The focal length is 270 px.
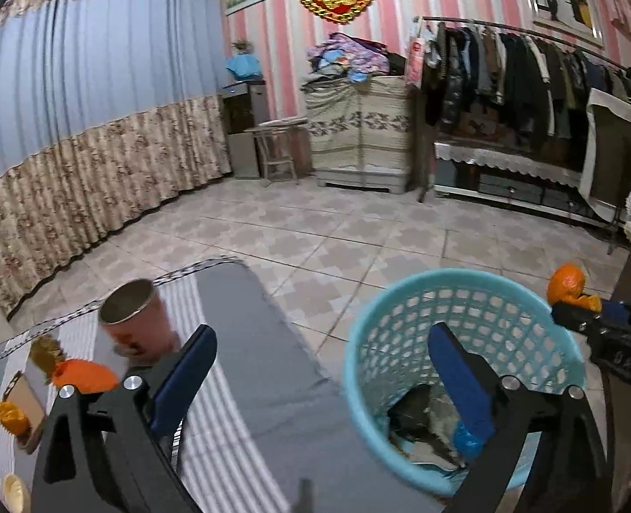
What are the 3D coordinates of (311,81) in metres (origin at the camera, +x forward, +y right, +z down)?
(1.697, -0.034, -1.293)

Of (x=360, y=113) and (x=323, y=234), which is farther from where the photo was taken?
(x=360, y=113)

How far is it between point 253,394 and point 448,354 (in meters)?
0.18

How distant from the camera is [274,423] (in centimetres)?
18.5

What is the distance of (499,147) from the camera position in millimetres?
1507

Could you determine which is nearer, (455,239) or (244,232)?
(455,239)

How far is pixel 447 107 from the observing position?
131.3 cm

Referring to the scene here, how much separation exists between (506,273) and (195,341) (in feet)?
4.24

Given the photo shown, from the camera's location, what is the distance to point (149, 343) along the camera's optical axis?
22.3 centimetres

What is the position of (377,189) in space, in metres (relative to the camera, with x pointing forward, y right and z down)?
(2.010, 0.477, -0.520)

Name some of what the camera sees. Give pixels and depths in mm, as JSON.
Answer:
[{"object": "cup", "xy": [135, 319], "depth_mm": 207}, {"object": "striped cloth", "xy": [242, 368], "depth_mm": 235}]

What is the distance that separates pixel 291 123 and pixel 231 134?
904 mm

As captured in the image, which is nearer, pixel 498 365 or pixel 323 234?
pixel 498 365

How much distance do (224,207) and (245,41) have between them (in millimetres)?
1854

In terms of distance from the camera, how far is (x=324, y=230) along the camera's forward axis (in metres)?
1.51

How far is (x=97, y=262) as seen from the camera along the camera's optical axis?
59.77 inches

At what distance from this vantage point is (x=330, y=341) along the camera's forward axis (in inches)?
33.52

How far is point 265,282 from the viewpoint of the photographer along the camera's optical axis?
1.15 metres
